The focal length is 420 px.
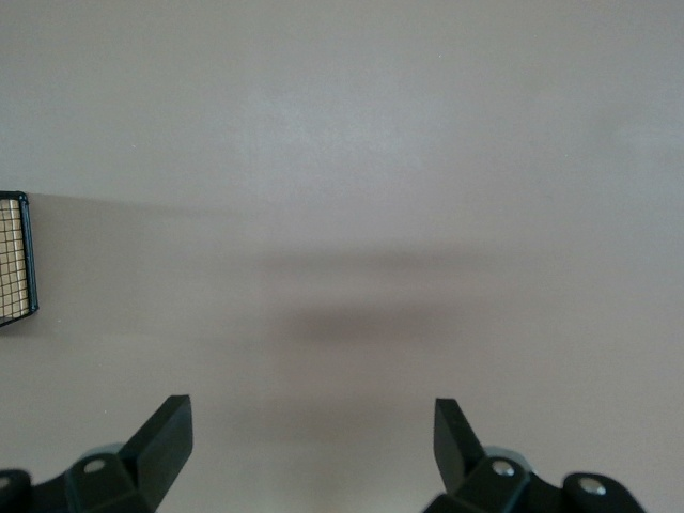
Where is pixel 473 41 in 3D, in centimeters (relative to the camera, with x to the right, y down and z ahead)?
(15.5, -26.0, 49.2)

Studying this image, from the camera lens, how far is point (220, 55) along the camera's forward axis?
492 millimetres

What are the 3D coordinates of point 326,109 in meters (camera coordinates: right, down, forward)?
(-0.022, -0.181, 0.504)

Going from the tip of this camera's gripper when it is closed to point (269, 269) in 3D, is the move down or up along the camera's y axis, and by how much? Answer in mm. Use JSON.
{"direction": "up", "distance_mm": 45}

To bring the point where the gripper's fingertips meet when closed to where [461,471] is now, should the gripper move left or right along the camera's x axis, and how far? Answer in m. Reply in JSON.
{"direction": "right", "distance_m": 0.044}

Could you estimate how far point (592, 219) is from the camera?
528mm

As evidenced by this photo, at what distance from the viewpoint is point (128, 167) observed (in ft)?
1.683

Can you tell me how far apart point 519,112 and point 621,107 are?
4.98 inches

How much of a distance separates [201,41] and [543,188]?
1.500 feet

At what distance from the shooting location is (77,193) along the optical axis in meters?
0.518

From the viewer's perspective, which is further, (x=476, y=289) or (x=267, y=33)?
(x=476, y=289)

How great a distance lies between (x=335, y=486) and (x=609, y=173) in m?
0.562

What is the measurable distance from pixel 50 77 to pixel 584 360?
2.535 feet

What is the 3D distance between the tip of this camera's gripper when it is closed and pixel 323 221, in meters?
0.378

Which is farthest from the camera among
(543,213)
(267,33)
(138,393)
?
(138,393)

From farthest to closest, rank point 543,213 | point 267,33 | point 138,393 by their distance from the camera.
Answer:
point 138,393 > point 543,213 > point 267,33

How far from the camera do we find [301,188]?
519 mm

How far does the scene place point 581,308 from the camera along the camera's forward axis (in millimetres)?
548

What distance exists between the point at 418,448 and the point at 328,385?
15.8 cm

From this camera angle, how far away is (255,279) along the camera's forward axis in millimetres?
538

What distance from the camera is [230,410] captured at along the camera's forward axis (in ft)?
1.861

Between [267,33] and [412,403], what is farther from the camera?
[412,403]

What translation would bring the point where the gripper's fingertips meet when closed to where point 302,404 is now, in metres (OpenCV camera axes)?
(-0.046, 0.141, 0.403)

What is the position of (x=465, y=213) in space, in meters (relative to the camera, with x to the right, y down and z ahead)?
(0.154, -0.057, 0.526)

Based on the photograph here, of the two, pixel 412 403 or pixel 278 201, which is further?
pixel 412 403

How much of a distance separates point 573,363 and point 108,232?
64.1cm

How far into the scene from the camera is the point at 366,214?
0.525m
